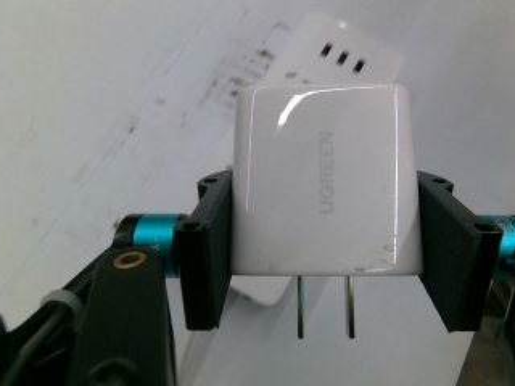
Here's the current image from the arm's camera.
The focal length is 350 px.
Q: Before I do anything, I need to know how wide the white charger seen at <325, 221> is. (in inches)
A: It's about 2.0 in across.
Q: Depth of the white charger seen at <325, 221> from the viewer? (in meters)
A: About 0.094 m from the camera.
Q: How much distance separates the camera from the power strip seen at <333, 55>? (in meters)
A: 0.265 m from the camera.
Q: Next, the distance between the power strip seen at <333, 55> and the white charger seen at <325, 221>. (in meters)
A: approx 0.206 m
